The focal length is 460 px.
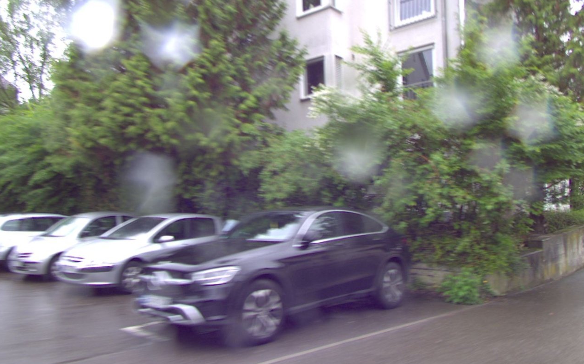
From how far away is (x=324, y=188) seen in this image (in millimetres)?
9604

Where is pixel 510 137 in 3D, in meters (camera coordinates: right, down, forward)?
(3.68, -0.71, 8.03)

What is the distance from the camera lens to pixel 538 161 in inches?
303

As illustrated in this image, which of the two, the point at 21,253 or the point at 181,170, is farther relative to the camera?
the point at 181,170

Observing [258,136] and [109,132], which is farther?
[109,132]

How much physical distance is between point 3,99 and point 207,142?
22.2 m

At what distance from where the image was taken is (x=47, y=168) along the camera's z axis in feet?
50.6

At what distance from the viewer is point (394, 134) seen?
980cm

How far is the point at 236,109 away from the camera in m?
11.3

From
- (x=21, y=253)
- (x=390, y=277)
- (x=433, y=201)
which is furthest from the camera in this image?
(x=21, y=253)

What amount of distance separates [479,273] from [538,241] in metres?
2.79

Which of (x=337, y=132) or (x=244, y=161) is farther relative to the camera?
(x=244, y=161)

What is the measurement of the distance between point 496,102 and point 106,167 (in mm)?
11229

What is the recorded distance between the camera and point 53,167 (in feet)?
50.9

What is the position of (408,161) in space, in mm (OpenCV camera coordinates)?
(2073, -338, 8387)

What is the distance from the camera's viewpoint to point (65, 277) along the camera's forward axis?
27.6 ft

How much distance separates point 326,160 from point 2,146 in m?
14.9

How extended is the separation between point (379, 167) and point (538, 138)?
2.87 m

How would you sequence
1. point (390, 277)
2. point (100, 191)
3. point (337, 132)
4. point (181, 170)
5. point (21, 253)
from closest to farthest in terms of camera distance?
1. point (390, 277)
2. point (337, 132)
3. point (21, 253)
4. point (181, 170)
5. point (100, 191)

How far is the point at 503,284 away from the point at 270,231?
423 cm

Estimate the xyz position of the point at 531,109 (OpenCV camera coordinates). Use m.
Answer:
(4.20, -1.21, 8.41)

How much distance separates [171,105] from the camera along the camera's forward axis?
1025cm

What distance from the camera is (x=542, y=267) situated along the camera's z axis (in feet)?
31.4
